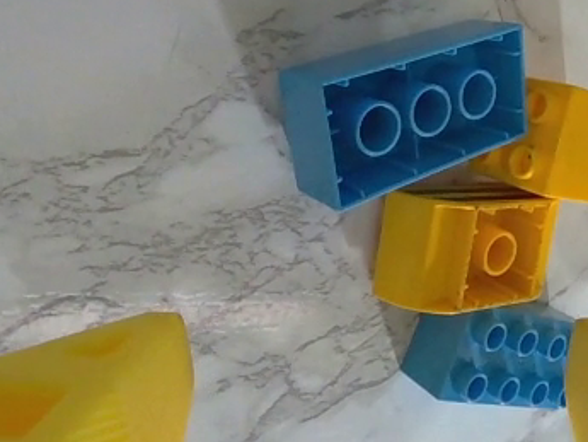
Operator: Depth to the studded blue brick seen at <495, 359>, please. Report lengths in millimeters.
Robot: Maybe 207 millimeters.
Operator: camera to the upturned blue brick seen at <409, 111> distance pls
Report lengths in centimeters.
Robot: I'd estimate 15.6 centimeters.
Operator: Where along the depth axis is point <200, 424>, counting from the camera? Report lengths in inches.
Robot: Looks like 7.2 inches.
